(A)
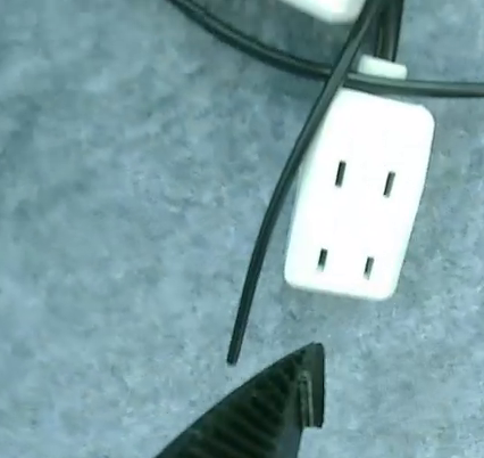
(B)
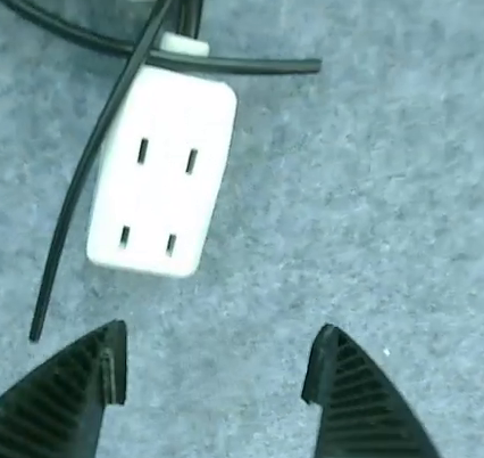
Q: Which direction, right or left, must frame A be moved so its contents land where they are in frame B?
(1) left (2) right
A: 1
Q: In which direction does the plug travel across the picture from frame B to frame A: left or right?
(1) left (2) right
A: 2
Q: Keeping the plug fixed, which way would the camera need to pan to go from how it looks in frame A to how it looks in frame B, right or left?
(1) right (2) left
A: 1
